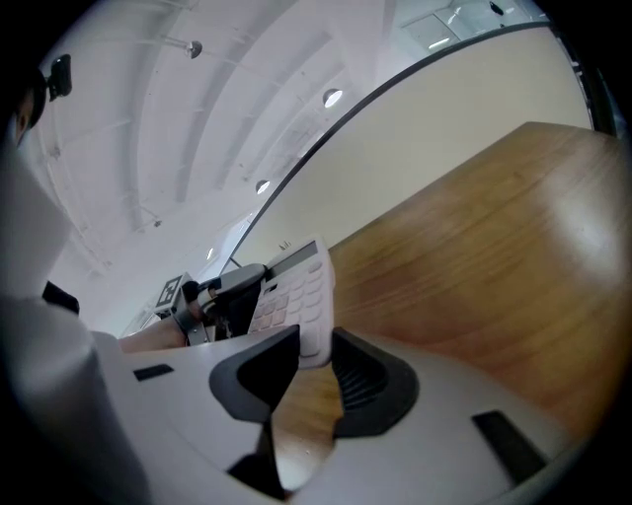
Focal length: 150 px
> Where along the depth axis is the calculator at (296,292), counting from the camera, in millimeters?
137 millimeters.
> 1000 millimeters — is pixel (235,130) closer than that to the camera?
No.
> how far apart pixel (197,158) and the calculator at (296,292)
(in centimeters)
421.7 centimeters.
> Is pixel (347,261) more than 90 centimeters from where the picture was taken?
No.
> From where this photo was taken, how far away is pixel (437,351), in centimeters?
10.5 centimeters.
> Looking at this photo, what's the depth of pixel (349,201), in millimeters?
408 millimeters.
